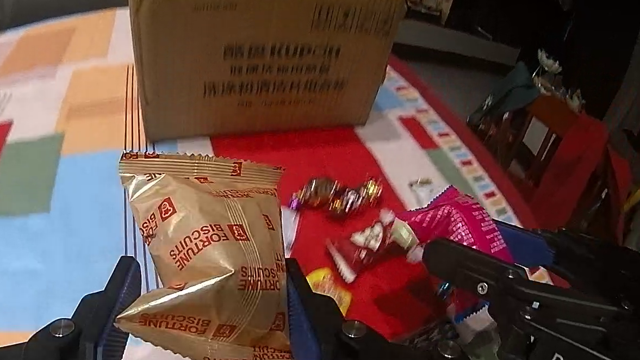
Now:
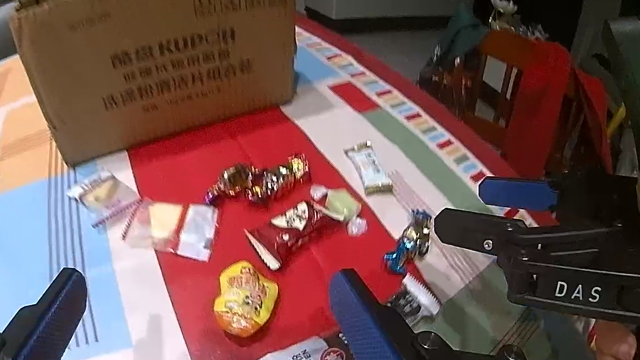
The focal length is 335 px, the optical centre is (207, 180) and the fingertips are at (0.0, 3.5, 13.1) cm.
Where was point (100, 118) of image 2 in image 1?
[195, 102]
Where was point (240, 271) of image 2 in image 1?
[323, 277]
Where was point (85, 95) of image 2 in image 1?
[188, 77]
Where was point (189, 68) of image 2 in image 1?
[291, 74]
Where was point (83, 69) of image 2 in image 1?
[194, 51]
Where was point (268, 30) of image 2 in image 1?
[367, 56]
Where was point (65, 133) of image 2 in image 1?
[155, 109]
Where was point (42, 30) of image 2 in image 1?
[165, 3]
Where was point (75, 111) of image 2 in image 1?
[173, 90]
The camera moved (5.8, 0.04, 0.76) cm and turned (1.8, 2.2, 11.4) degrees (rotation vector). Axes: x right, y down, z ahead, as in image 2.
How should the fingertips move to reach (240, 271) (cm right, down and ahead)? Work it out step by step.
In image 1: (323, 277)
Lens distortion: too large to triangulate
Depth by eye ≈ 19.2 cm
Right of the camera ≈ 2.0 cm
Down from the camera ≈ 5.4 cm
From the fingertips = (right, down, depth) − fingertips = (2.0, 5.4, 19.2) − (0.0, 3.5, 13.1) = (2.0, 1.9, 6.1) cm
Is that point where the fingertips would close? no
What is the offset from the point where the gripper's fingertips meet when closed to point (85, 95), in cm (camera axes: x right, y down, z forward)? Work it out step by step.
In image 1: (188, 77)
Lens distortion: too large to triangulate
Depth by eye ≈ 25.1 cm
Right of the camera ≈ -9.9 cm
Down from the camera ≈ -6.8 cm
From the fingertips = (right, down, depth) − fingertips = (-9.9, -6.8, 25.1) − (0.0, 3.5, 13.1) = (-9.9, -10.3, 12.0) cm
Is that point where the fingertips would close? no
